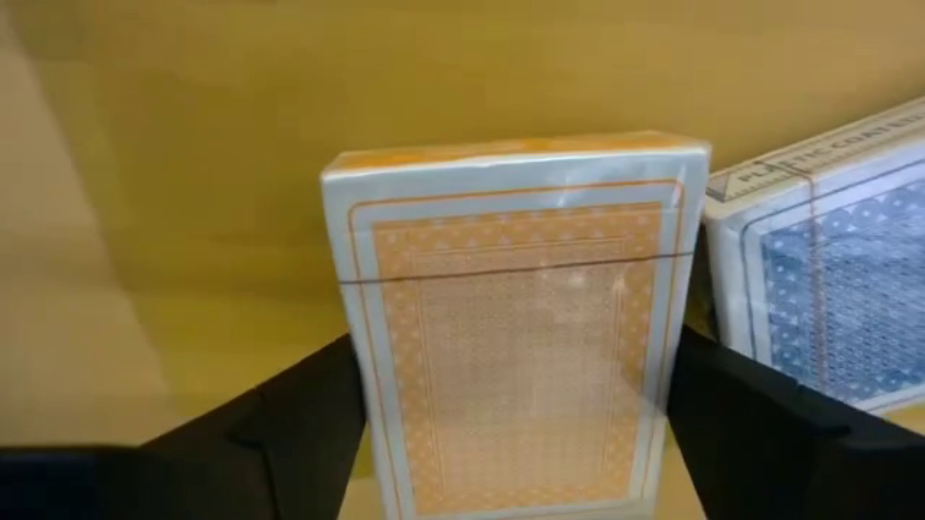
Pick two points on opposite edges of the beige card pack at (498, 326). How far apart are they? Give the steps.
Physical size: about 6.0 cm
Endpoints: (350, 326), (681, 326)
Apparent size = 681 - 350 = 331 px
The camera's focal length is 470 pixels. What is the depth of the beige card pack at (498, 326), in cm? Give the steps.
Distance = focal length * physical size / apparent size = 470 * 6.0 / 331 = 8.5 cm
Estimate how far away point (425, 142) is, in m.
0.095
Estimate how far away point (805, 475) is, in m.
0.061
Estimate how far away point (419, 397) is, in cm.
9.0
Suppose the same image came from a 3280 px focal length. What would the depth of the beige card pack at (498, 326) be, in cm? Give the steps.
Distance = focal length * physical size / apparent size = 3280 * 6.0 / 331 = 59.5 cm
